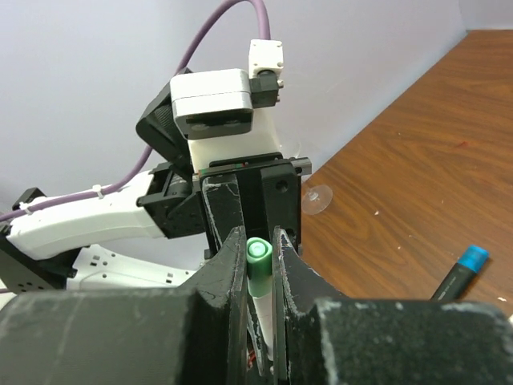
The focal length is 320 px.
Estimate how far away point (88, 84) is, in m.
0.563
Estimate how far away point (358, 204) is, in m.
0.615
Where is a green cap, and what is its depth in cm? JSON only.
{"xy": [259, 249], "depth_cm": 12.0}
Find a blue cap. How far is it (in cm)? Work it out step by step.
Location: (474, 257)
Endpoints: (468, 268), (479, 247)
Span in the image = √((479 − 468)² + (268 − 247)²) = 24 px
Physical span ≈ 3.2 cm
Distance from the camera = focal length × physical span ÷ span in the image = 320 × 3.2 ÷ 24 = 42.7 cm
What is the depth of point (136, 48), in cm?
56.3
